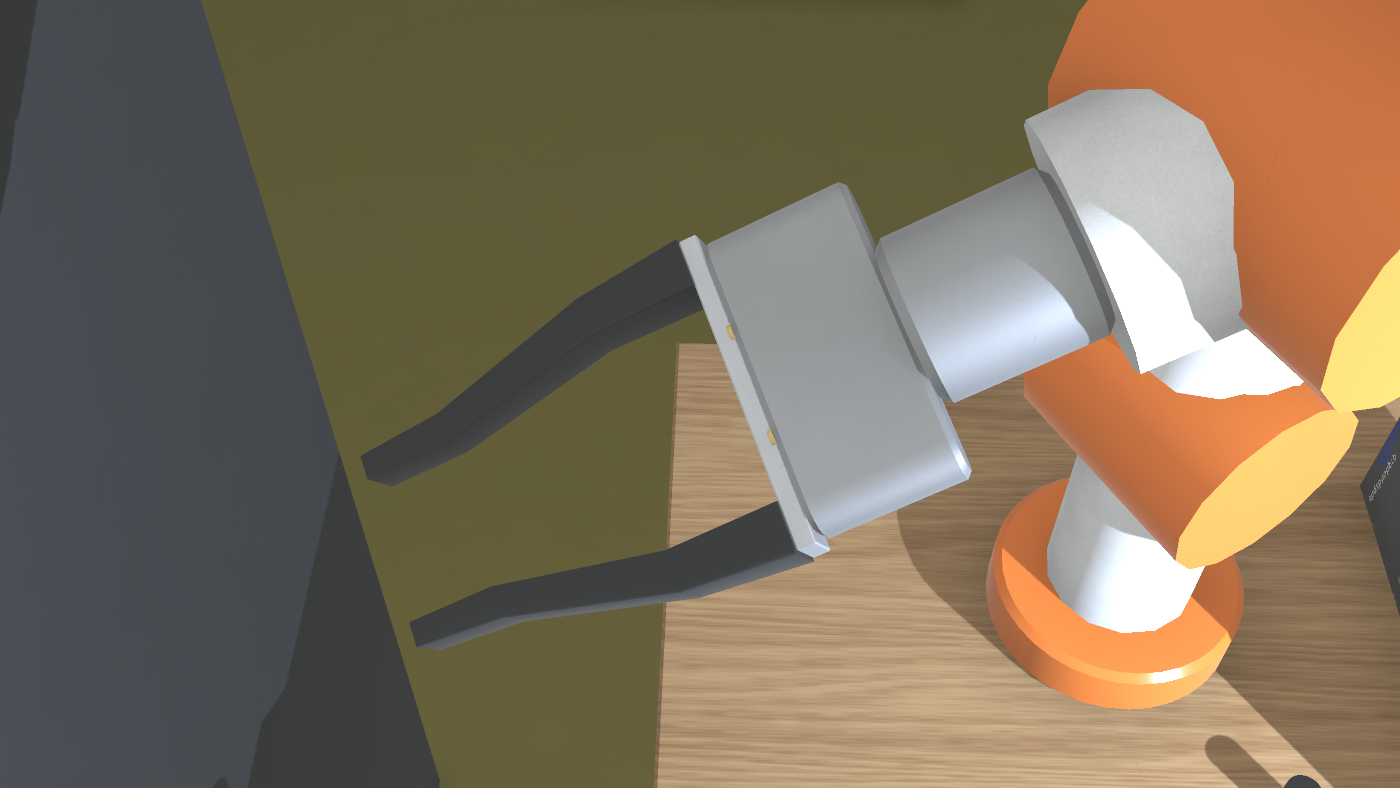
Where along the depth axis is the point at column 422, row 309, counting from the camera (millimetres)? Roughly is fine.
1904 mm.

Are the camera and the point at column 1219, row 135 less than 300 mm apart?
No.

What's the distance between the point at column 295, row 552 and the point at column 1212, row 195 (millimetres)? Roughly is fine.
731 mm.

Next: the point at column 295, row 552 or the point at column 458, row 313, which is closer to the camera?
The point at column 295, row 552.

